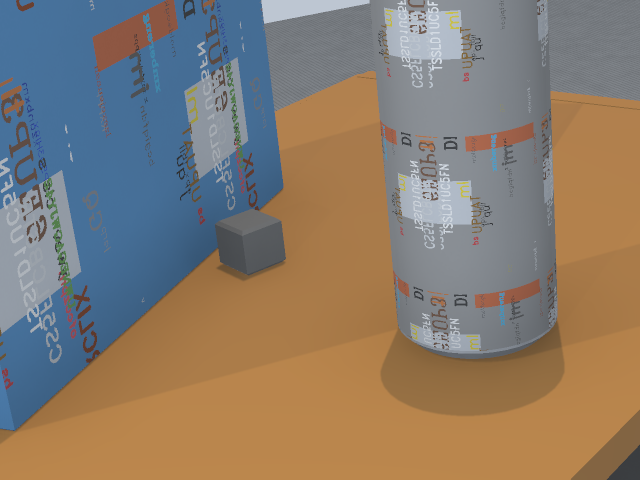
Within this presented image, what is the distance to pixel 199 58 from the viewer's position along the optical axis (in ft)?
1.617

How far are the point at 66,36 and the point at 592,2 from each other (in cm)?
468.5

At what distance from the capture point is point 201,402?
403mm

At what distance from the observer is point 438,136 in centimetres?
38.0

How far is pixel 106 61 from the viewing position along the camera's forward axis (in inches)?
17.04

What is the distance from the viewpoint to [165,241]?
477 mm

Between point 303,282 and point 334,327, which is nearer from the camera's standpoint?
point 334,327

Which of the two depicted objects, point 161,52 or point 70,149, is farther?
point 161,52

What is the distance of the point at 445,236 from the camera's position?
0.393 meters

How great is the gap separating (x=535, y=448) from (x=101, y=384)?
145 mm

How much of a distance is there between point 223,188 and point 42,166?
125 millimetres

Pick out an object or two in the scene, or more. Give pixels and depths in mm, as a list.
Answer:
- block [250,241]: 484 mm

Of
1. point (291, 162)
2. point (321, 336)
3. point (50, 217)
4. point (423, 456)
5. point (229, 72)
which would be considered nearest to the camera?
point (423, 456)

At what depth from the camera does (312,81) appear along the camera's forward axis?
14.010ft

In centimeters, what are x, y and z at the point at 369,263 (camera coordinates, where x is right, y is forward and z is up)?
(1.9, 48.9, -0.9)

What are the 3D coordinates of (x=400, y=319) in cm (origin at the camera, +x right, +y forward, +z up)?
(2.6, 42.3, -2.6)

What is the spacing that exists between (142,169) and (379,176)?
14.7cm

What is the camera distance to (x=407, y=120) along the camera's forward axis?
0.384m
